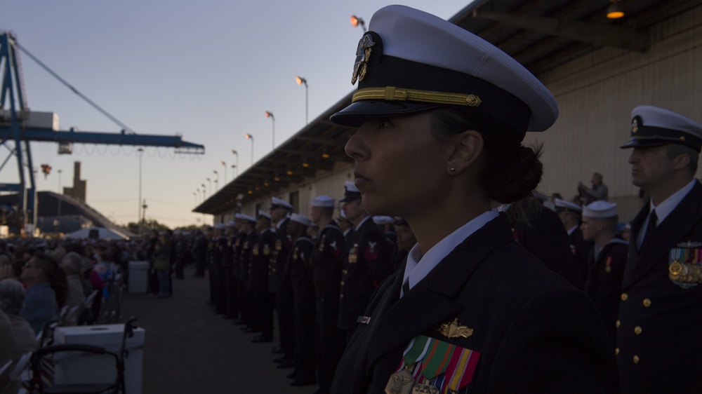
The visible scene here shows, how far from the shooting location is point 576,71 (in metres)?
13.2

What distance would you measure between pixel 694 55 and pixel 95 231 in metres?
31.3

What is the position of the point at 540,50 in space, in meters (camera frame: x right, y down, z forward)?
(3.94, -3.04, 12.66)

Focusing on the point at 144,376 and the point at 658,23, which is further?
the point at 658,23

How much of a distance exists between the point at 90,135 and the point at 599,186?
5301cm

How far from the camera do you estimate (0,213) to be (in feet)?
167

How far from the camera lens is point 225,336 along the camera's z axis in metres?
11.6

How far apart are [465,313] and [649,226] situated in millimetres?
2358

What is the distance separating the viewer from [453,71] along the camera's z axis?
1.44 meters

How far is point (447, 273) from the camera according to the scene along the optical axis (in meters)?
1.35

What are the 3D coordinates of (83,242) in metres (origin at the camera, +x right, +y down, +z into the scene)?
(-9.77, 1.68, 22.28)

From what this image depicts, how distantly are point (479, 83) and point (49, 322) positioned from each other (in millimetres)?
5653

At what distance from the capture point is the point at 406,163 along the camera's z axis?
1.43m

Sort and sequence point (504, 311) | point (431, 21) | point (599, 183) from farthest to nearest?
point (599, 183), point (431, 21), point (504, 311)

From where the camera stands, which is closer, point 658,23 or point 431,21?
point 431,21

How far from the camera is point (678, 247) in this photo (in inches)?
116

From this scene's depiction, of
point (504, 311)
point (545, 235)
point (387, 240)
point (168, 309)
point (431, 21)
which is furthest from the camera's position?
point (168, 309)

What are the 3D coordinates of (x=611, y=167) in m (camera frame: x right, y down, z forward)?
(5.27, -0.59, 12.34)

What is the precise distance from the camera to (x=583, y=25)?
10727mm

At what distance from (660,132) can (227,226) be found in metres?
14.4

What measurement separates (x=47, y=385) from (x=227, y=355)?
4887mm

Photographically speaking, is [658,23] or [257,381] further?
[658,23]

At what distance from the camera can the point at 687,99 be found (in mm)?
10305
